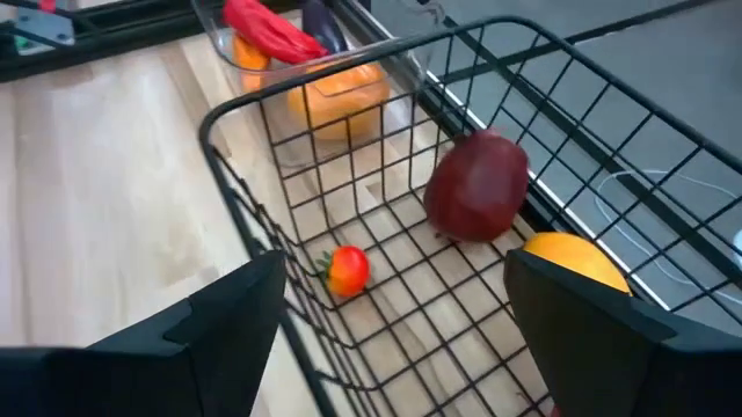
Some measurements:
- Fingertips: closer than 30 cm to the dark red fruit?
- Yes.
- Determine the axial distance between the fingertips and the small tomato. (Unit: cm) Answer in a sentence.
- The remaining forward travel before the fingers are even with the small tomato is 11.7 cm.
- In this picture, the small tomato is left of the gripper or right? Answer in a sentence.
- To center on the small tomato, the arm must translate left.
